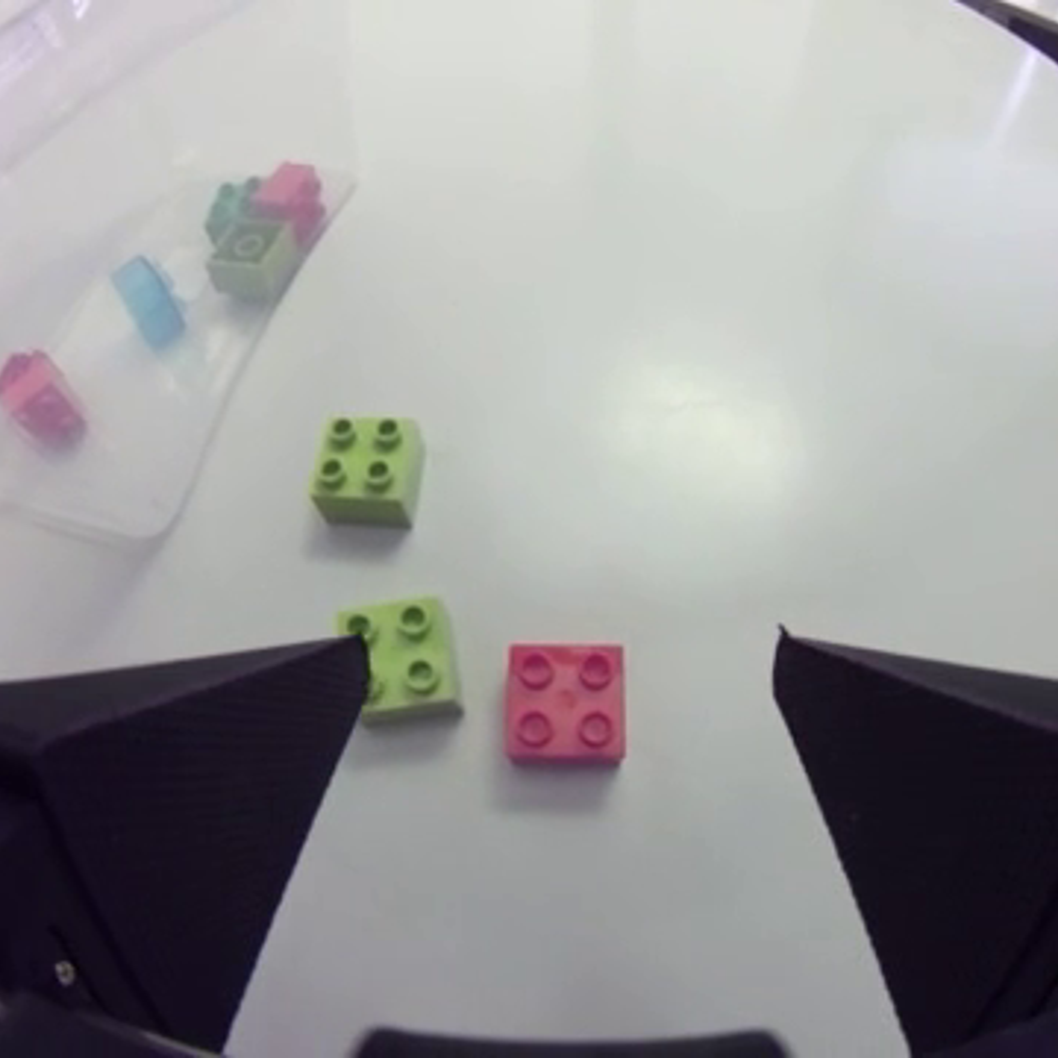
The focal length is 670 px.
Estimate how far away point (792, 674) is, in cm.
10.0
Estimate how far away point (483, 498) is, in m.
0.225
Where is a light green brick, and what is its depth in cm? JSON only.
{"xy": [404, 627], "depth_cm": 17.9}
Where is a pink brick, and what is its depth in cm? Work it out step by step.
Location: (559, 677)
Opposite edges: (506, 703), (621, 703)
Span in pixels = 621 - 506 = 115 px
Physical span ≈ 3.1 cm
Depth = focal length * physical span / span in pixels = 670 * 3.1 / 115 = 18.1 cm
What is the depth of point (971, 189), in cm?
33.4
